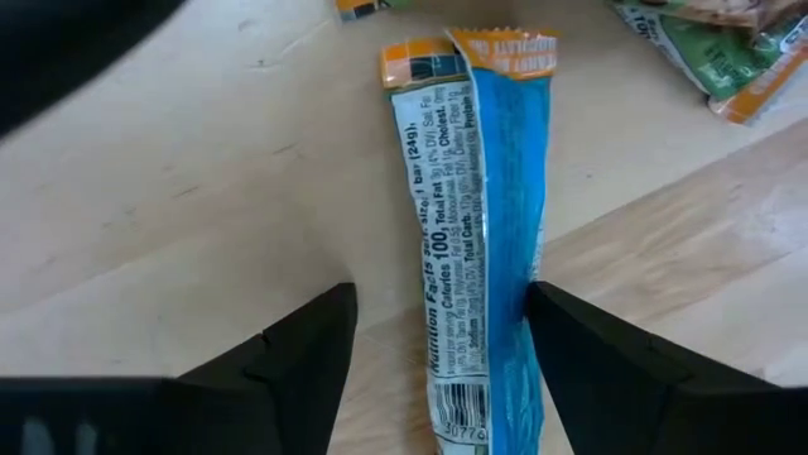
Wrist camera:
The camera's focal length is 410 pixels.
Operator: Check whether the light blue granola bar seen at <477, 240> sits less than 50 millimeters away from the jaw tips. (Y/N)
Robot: Y
